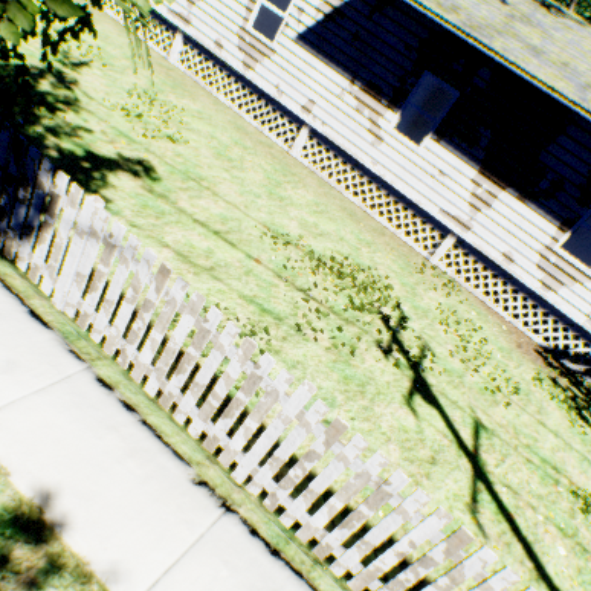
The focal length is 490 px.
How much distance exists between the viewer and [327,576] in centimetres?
393

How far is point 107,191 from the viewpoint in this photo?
7288mm

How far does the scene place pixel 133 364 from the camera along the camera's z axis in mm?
4827

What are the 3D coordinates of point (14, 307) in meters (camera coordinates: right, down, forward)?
(-2.63, 0.13, 4.47)

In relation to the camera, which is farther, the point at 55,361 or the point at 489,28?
the point at 489,28

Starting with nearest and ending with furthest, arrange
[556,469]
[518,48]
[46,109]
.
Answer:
[556,469]
[46,109]
[518,48]

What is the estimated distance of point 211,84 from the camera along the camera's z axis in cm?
1620

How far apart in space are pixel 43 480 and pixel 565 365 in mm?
12591

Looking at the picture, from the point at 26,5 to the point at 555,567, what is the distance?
7188mm

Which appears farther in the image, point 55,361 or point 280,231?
point 280,231

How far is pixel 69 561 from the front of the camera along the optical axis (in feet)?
9.88

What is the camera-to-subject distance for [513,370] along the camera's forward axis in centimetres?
1033

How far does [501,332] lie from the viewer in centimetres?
1192

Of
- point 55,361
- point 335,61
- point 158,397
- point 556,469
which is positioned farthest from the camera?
point 335,61

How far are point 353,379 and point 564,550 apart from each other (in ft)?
11.3

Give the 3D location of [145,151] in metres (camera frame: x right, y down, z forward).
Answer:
(-2.79, -2.62, 9.19)

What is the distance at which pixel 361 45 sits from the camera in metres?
12.9

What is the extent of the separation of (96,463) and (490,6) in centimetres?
1374

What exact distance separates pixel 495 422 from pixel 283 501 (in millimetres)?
5145

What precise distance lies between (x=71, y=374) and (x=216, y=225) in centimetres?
456

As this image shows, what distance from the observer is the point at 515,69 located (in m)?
10.5

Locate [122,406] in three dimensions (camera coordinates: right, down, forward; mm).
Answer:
(-1538, 1002, 4220)

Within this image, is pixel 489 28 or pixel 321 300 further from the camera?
pixel 489 28
